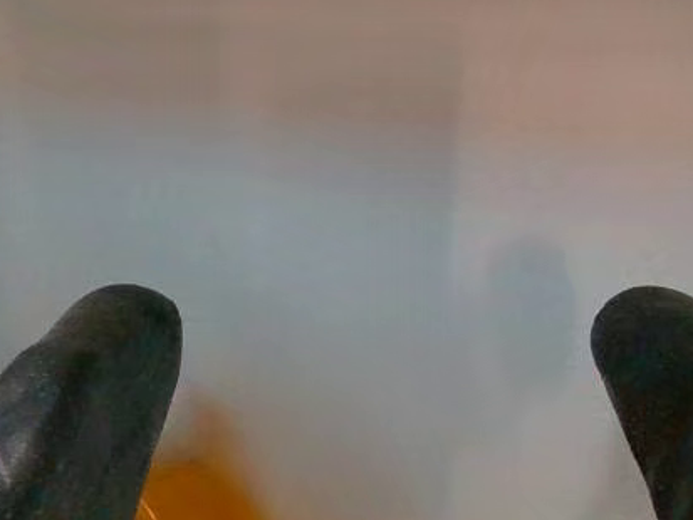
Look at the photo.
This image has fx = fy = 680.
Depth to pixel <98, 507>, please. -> 6.8 cm.
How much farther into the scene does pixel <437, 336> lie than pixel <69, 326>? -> 7.4 cm.
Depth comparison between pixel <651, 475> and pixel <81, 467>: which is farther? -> I think pixel <651, 475>.
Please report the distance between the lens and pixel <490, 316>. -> It's about 14.6 cm away.
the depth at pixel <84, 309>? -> Estimated at 8.3 cm.
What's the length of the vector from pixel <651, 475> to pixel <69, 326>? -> About 7.5 cm, straight-line.
